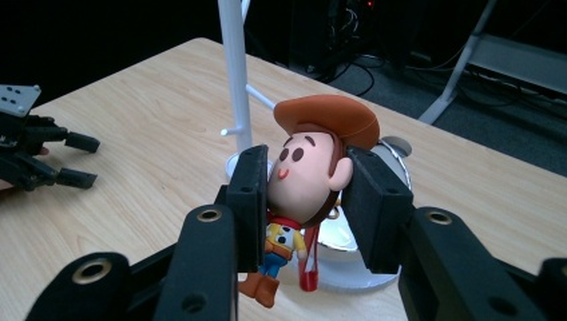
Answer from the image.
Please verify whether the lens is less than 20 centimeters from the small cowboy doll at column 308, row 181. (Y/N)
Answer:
Y
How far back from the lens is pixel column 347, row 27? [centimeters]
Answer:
around 174.9 centimeters
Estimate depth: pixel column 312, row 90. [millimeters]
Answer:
around 547 millimeters
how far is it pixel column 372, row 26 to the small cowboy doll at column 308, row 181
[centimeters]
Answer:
around 199.5 centimeters
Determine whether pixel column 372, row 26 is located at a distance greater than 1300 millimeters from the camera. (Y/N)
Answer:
Y
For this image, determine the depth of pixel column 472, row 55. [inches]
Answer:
around 54.5 inches
